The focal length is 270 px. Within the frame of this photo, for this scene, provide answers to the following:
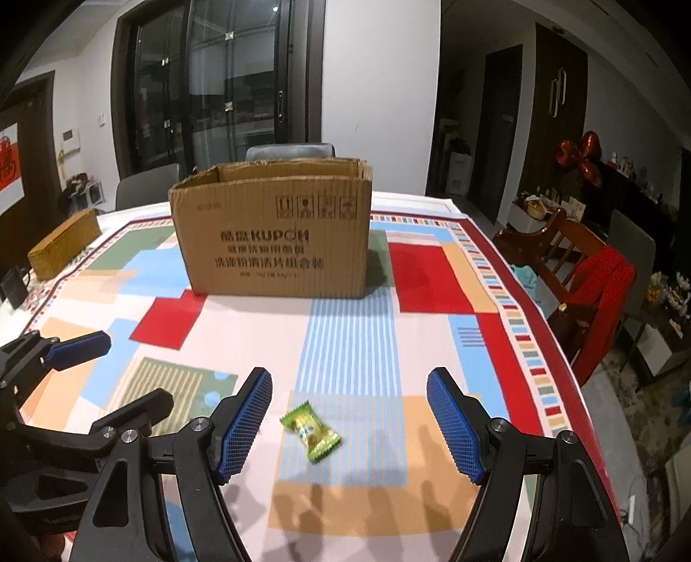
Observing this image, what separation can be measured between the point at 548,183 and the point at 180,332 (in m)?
2.841

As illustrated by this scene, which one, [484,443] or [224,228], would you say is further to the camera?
[224,228]

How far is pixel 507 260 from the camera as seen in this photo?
0.701m

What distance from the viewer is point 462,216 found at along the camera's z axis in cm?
60.0

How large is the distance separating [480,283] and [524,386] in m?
0.184

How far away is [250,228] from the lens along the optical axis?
10.47 inches

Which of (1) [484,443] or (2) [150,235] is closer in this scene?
(1) [484,443]

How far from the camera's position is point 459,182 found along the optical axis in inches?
122.60

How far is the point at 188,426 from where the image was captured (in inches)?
2.74

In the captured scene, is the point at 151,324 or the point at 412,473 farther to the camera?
the point at 151,324

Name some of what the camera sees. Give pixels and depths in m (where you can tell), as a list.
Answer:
- green crinkled wrapper (311,432): 0.189 m
- woven yellow-brown box (64,248)
- bench (574,253)

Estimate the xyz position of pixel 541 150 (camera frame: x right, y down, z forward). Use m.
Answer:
(1.731, -1.327, 1.663)

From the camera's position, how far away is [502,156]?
7.285ft

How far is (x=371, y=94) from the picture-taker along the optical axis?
1063 millimetres

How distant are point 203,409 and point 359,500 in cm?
15.9

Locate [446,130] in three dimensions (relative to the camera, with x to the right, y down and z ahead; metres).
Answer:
(1.369, -2.367, 3.053)

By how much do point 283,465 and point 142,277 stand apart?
399 mm

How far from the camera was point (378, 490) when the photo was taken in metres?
0.163
